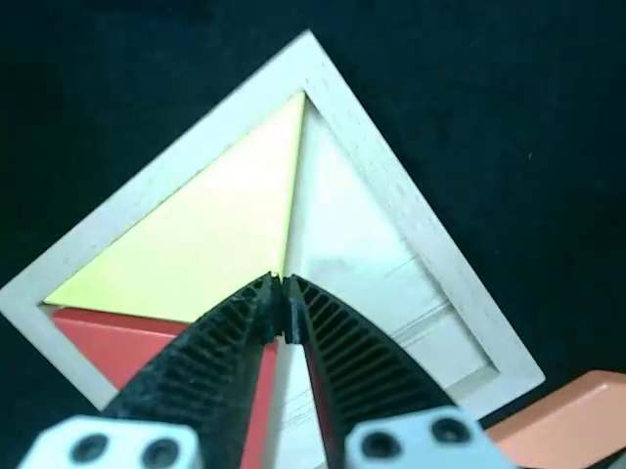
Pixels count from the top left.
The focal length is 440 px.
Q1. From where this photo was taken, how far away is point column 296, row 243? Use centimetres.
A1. 13.8

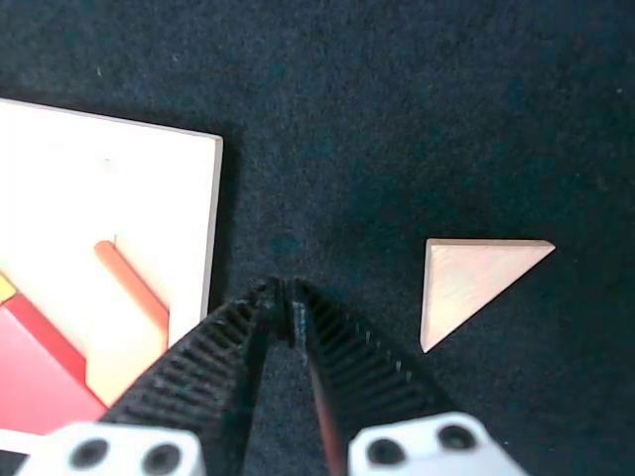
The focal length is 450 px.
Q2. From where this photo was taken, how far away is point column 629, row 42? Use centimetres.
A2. 12.1

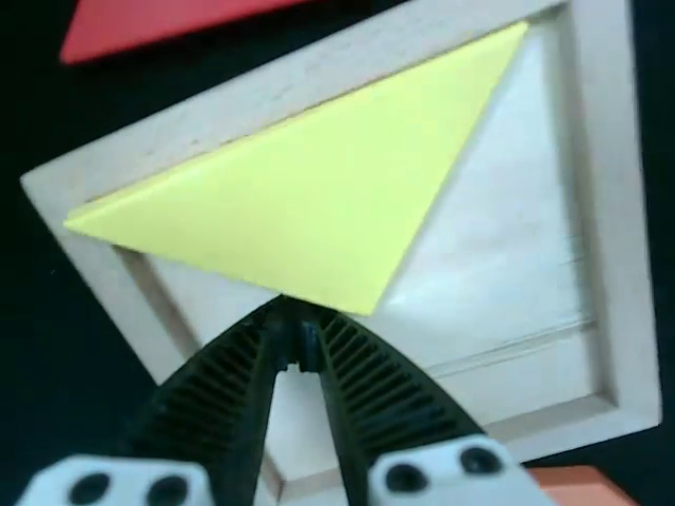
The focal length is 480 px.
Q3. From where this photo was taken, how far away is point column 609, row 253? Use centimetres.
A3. 12.4

